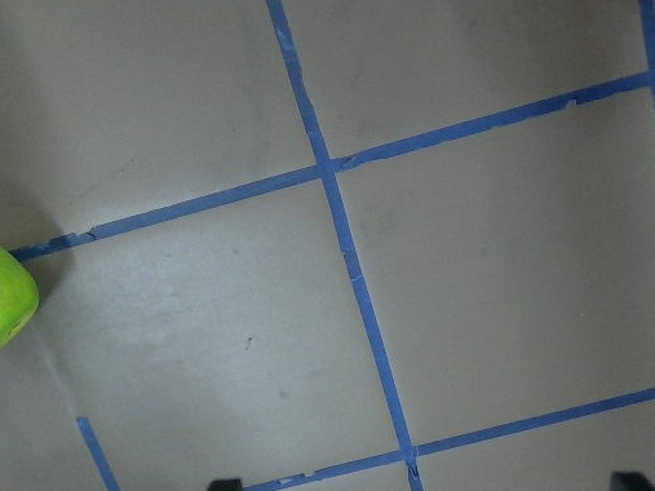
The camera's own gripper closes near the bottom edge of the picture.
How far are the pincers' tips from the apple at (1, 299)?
It's 35.0 cm.

